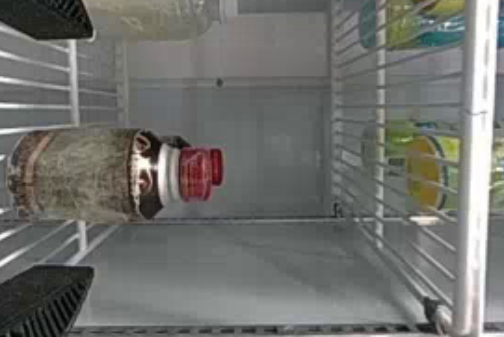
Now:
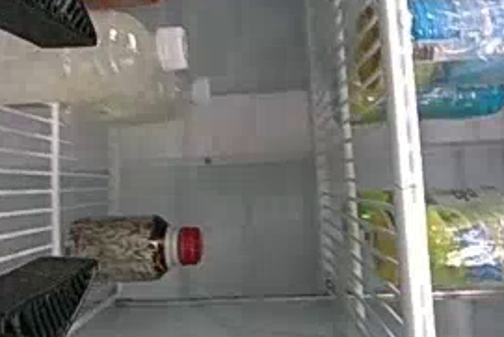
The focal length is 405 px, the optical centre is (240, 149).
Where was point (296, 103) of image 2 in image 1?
[313, 26]
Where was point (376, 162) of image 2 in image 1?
[390, 91]
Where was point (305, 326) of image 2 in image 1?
[320, 245]
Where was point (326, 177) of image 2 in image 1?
[342, 104]
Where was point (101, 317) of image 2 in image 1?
[114, 236]
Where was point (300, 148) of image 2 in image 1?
[316, 73]
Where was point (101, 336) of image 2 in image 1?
[122, 251]
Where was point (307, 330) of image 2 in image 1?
[323, 249]
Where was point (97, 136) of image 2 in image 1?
[106, 52]
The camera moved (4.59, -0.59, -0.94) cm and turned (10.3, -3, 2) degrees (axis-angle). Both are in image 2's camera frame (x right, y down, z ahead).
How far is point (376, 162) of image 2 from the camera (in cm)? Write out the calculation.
In image 1: (390, 91)
Lens distortion: small
Corrected for the turn = (390, 91) rotated by (-10.3, 3, -2) degrees = (412, 158)
Disparity in x = 412 - 376 = 36 px
Pixels from centre = 412 - 240 = 172 px
Depth = (focal length * move right - pixels from centre * move ahead) / disparity = (405 * 4.59 - 172 * (-0.94)) / 36 = (1858.95 - (-161.68)) / 36 = 2020.63 / 36 = 56.1 cm
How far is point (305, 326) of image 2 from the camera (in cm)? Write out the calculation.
In image 1: (320, 245)
Lens distortion: small
Corrected for the turn = (320, 245) rotated by (-10.3, 3, -2) degrees = (353, 324)
Disparity in x = 353 - 305 = 48 px
Pixels from centre = 353 - 240 = 113 px
Depth = (focal length * move right - pixels from centre * move ahead) / disparity = (405 * 4.59 - 113 * (-0.94)) / 48 = (1858.95 - (-106.22)) / 48 = 1965.17 / 48 = 40.9 cm
